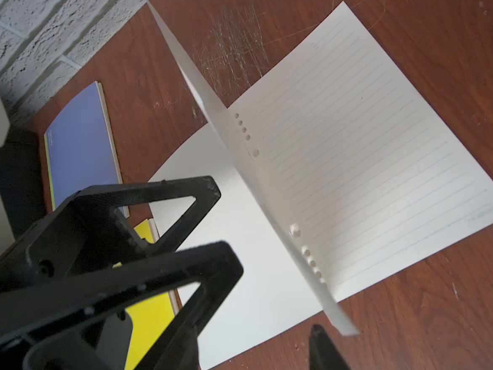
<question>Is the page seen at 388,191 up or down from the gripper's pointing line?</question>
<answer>Down</answer>
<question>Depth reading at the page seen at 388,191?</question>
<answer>9.1 inches</answer>
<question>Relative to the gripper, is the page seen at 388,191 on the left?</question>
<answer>No</answer>
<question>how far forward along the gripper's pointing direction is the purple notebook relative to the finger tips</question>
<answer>13.2 inches</answer>
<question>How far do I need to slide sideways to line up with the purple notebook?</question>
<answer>Left by 10.6 inches</answer>
